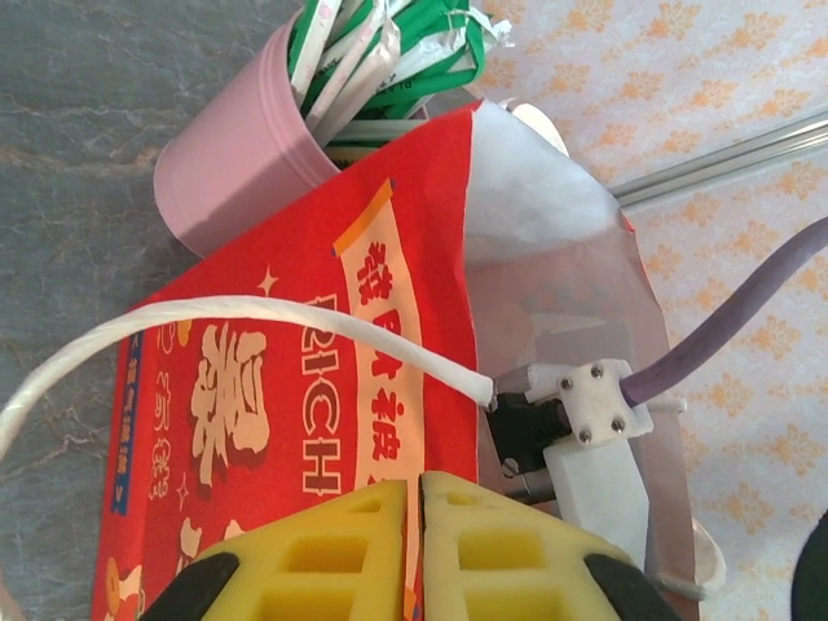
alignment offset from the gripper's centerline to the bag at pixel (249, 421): 5.9 centimeters to the left, 4.2 centimeters down
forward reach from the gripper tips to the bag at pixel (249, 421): 7.5 centimeters
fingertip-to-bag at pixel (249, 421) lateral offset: 5.9 centimeters to the left
